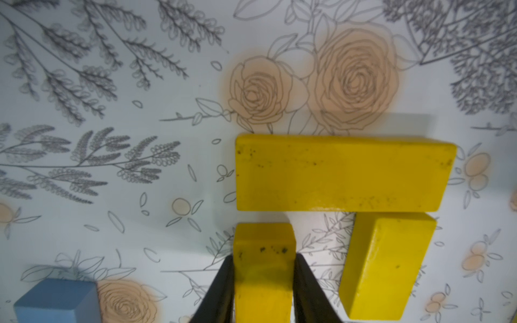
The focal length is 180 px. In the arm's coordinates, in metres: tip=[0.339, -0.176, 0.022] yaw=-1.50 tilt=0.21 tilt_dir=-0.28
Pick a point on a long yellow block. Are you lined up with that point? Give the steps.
Long yellow block: at (341, 173)
Going straight down, the gripper lands at: (261, 263)
Error right in the image ≈ 0.033 m
Error up in the image ≈ 0.049 m
Image right, in the arm's axes = (cos(yaw), sin(yaw)) = (cos(-1.50), sin(-1.50)) = (0.071, -0.997)
Image up, in the arm's axes = (-sin(yaw), cos(yaw)) = (0.997, 0.071)
Move = error right · image right + error up · image up = 0.033 · (0.071, -0.997) + 0.049 · (0.997, 0.071) = (0.051, -0.029) m
New position = tip + move = (0.339, -0.176) + (0.051, -0.029) = (0.390, -0.205) m
Length of the move = √(0.051² + (-0.029)²) = 0.059 m
Lined up (within 0.02 m)? 0.059 ≥ 0.02, so no
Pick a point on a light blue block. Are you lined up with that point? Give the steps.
Light blue block: at (56, 300)
Going straight down, the gripper lands at: (261, 263)
Error right in the image ≈ -0.105 m
Error up in the image ≈ -0.016 m
Image right, in the arm's axes = (cos(yaw), sin(yaw)) = (cos(-1.50), sin(-1.50)) = (0.071, -0.997)
Image up, in the arm's axes = (-sin(yaw), cos(yaw)) = (0.997, 0.071)
Move = error right · image right + error up · image up = -0.105 · (0.071, -0.997) + (-0.016) · (0.997, 0.071) = (-0.023, 0.104) m
New position = tip + move = (0.339, -0.176) + (-0.023, 0.104) = (0.316, -0.072) m
Length of the move = √((-0.023)² + 0.104²) = 0.107 m
Lined up (within 0.02 m)? 0.107 ≥ 0.02, so no
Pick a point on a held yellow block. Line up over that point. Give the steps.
Held yellow block: at (263, 240)
Going straight down, the gripper lands at: (261, 263)
Error right in the image ≈ 0.001 m
Error up in the image ≈ 0.018 m
Image right, in the arm's axes = (cos(yaw), sin(yaw)) = (cos(-1.50), sin(-1.50)) = (0.071, -0.997)
Image up, in the arm's axes = (-sin(yaw), cos(yaw)) = (0.997, 0.071)
Move = error right · image right + error up · image up = 0.001 · (0.071, -0.997) + 0.018 · (0.997, 0.071) = (0.018, 0.000) m
New position = tip + move = (0.339, -0.176) + (0.018, 0.000) = (0.357, -0.176) m
Length of the move = √(0.018² + 0.000²) = 0.018 m
Lined up before moving (within 0.02 m)? 0.018 < 0.02, so yes
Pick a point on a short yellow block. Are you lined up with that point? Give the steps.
Short yellow block: at (386, 268)
Going straight down, the gripper lands at: (261, 263)
Error right in the image ≈ 0.062 m
Error up in the image ≈ 0.001 m
Image right, in the arm's axes = (cos(yaw), sin(yaw)) = (cos(-1.50), sin(-1.50)) = (0.071, -0.997)
Image up, in the arm's axes = (-sin(yaw), cos(yaw)) = (0.997, 0.071)
Move = error right · image right + error up · image up = 0.062 · (0.071, -0.997) + 0.001 · (0.997, 0.071) = (0.005, -0.062) m
New position = tip + move = (0.339, -0.176) + (0.005, -0.062) = (0.344, -0.238) m
Length of the move = √(0.005² + (-0.062)²) = 0.062 m
Lined up (within 0.02 m)? 0.062 ≥ 0.02, so no
